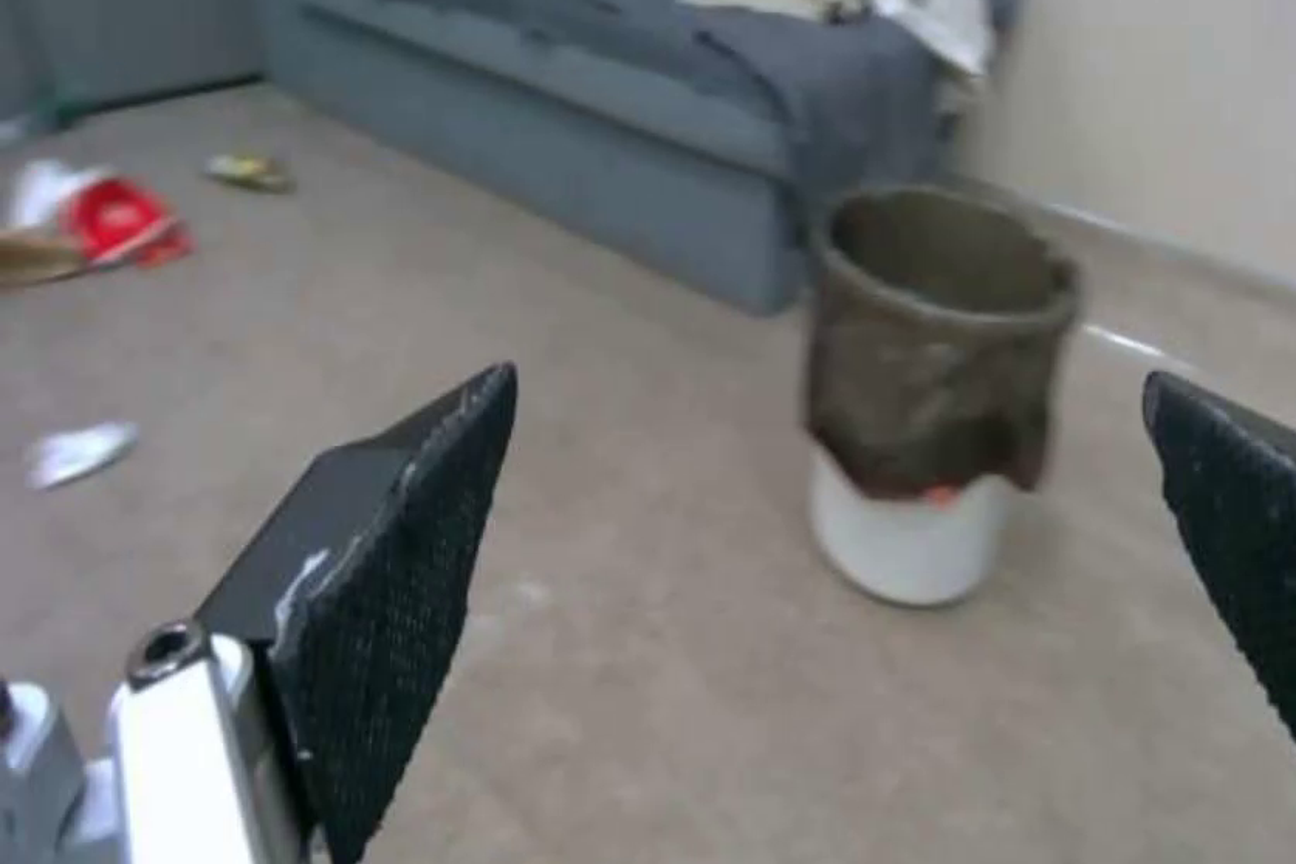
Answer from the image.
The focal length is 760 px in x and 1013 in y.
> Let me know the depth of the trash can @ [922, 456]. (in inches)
25.4
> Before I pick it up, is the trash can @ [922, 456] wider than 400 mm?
no
